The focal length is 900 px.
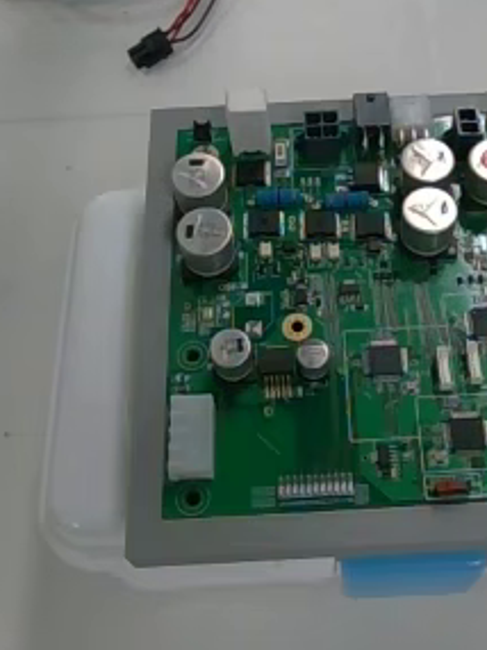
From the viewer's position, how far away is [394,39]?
521mm

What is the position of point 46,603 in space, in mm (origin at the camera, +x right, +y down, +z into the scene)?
(-83, 118, 399)

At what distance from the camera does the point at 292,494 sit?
258mm

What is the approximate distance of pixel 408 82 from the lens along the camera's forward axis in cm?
50.4

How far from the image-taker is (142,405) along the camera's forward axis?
0.902 feet

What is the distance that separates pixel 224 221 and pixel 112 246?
69mm

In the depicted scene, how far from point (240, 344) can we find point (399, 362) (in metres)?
0.049

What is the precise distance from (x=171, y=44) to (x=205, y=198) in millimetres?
272

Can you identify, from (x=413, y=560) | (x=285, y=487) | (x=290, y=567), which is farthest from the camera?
(x=290, y=567)

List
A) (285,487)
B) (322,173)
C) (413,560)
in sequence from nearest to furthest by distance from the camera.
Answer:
(285,487) < (413,560) < (322,173)

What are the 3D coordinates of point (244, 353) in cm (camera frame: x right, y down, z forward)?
(0.1, 0.8, 26.4)

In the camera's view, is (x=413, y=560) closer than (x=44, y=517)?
Yes

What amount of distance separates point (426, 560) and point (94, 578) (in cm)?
17.2

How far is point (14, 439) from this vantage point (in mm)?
426

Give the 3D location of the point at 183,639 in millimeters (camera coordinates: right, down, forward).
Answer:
(-24, 131, 388)

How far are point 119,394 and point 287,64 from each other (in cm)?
27.6

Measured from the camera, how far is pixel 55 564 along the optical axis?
1.329 ft

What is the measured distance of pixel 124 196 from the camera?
1.162 feet

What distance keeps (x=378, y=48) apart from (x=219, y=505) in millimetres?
348

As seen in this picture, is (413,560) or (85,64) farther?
(85,64)

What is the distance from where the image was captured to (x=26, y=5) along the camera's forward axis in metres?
0.561

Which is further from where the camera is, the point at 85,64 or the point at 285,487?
the point at 85,64

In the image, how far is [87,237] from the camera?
343 millimetres
